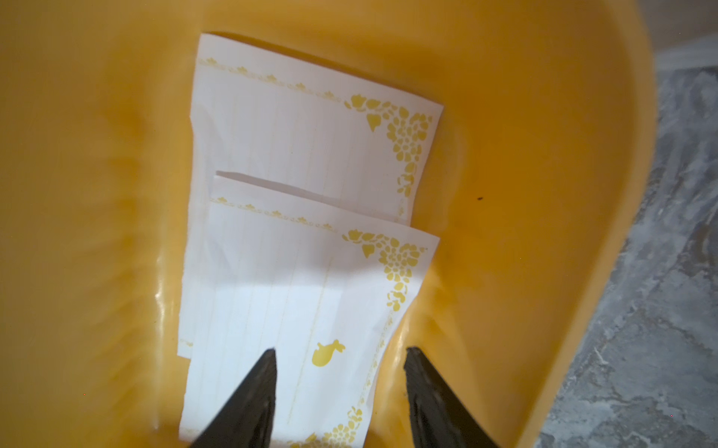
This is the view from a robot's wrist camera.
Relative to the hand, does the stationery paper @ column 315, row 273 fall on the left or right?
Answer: left
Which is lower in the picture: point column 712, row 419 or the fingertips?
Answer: Point column 712, row 419
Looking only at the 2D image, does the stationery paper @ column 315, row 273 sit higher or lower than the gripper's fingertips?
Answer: Higher
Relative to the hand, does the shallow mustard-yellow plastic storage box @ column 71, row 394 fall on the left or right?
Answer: left
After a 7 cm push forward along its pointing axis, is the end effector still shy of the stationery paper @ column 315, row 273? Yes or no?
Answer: No
